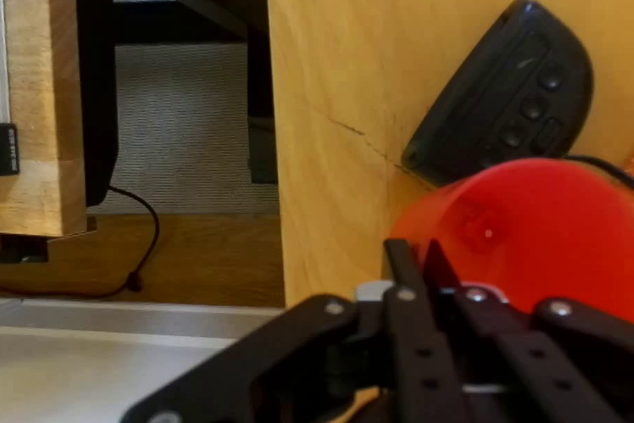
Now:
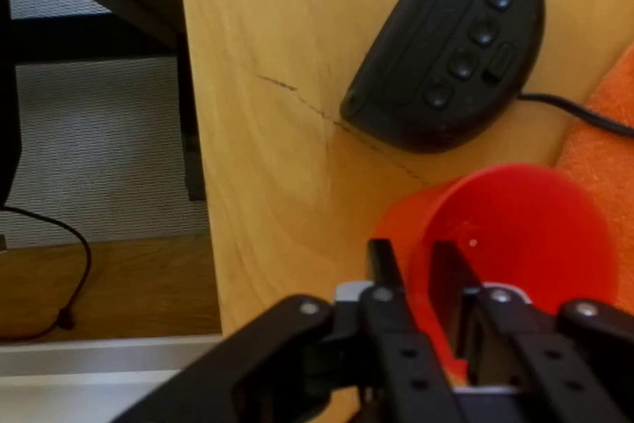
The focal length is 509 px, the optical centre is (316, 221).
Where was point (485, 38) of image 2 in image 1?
[534, 114]
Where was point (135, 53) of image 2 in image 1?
[209, 38]
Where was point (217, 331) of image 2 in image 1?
[272, 305]
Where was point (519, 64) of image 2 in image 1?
[564, 136]
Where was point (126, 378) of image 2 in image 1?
[184, 342]
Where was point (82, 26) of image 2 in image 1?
[162, 11]
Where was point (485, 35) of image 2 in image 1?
[534, 111]
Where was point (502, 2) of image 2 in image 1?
[552, 83]
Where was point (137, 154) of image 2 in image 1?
[205, 134]
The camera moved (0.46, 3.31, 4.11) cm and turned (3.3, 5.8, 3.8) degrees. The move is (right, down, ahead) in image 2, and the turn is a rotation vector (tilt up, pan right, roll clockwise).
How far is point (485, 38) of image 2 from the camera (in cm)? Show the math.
In image 1: (534, 114)
Lens distortion: small
Corrected for the turn = (534, 114) rotated by (-3.3, -5.8, -3.8) degrees = (467, 136)
Shift in y = 136 - 38 = 98 px
Pixels from centre = 136 - 221 = -85 px
Depth = (focal length · move down - pixels from centre · move ahead) / shift = (509 · 3.31 - (-85) · 4.11) / 98 = (1684.79 - (-349.35)) / 98 = 2034.14 / 98 = 20.8 cm
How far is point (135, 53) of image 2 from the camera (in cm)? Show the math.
In image 1: (209, 38)
Lens distortion: small
Corrected for the turn = (209, 38) rotated by (-3.3, -5.8, -3.8) degrees = (145, 75)
Shift in y = 75 - 53 = 22 px
Pixels from centre = 75 - 221 = -146 px
Depth = (focal length · move down - pixels from centre · move ahead) / shift = (509 · 3.31 - (-146) · 4.11) / 22 = (1684.79 - (-600.06)) / 22 = 2284.85 / 22 = 103.9 cm
